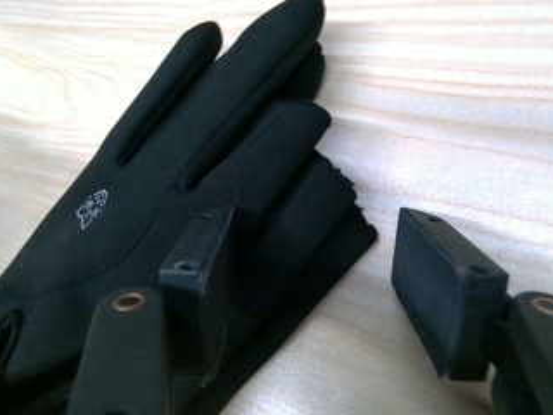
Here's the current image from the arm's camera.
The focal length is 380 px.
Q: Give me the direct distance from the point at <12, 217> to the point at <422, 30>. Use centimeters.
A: About 19.9 cm
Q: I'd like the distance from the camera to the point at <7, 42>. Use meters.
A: About 0.248 m
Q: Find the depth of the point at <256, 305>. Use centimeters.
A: About 9.4 cm
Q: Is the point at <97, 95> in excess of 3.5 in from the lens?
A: Yes
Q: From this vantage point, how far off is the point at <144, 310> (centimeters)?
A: About 6.3 cm
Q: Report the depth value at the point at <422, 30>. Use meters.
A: About 0.137 m
